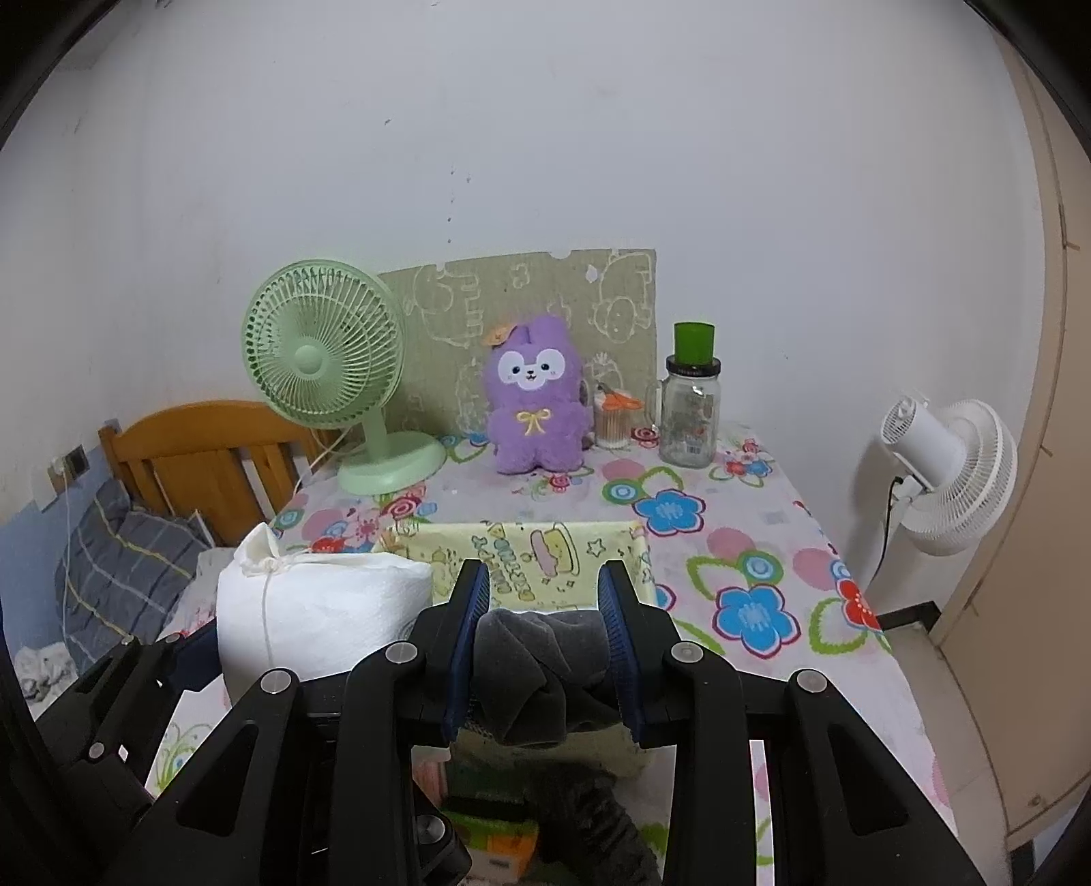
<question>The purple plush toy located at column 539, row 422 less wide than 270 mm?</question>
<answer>yes</answer>
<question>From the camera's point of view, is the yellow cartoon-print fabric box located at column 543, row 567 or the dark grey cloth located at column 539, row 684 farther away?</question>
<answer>the yellow cartoon-print fabric box</answer>
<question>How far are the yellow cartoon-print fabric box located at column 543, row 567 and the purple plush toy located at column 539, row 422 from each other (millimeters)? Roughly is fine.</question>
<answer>266 mm</answer>
